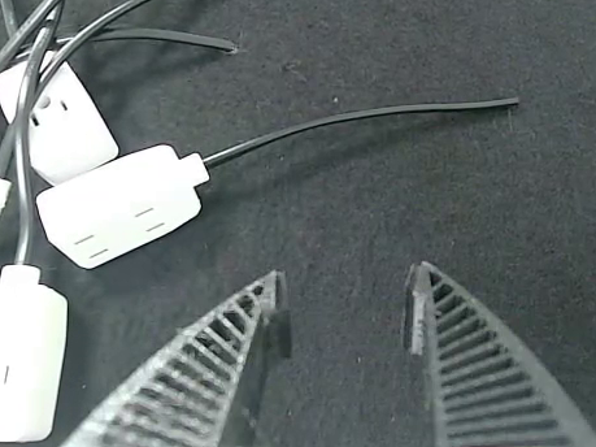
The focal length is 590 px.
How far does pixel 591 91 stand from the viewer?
9.41 inches

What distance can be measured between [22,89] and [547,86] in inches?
8.05

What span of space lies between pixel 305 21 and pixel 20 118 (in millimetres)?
124

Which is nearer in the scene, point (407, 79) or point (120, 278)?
point (120, 278)

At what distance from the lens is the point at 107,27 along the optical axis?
26.1 centimetres

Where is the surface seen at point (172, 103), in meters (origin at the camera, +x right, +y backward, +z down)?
(-0.053, -0.250, -0.050)

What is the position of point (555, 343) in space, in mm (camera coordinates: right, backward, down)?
(90, -202, 42)

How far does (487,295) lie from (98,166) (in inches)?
6.25

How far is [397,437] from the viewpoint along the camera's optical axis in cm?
19.4

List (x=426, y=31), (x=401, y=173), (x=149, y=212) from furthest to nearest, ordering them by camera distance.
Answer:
(x=426, y=31)
(x=401, y=173)
(x=149, y=212)

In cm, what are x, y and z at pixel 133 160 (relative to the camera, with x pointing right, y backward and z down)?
(-5.7, -20.8, -2.2)

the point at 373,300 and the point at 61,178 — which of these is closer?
the point at 373,300

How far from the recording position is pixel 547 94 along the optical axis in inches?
9.45

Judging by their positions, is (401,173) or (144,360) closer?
(144,360)

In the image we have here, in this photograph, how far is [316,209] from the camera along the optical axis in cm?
22.7

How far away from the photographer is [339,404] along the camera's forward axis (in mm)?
199

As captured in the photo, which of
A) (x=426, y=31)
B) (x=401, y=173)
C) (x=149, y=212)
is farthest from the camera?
(x=426, y=31)

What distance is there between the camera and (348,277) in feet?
0.708

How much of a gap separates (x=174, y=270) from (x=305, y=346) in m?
0.056

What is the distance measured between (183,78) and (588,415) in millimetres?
202

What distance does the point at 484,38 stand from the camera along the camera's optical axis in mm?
252

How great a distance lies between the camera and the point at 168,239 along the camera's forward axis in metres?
0.226

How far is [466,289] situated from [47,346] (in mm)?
143
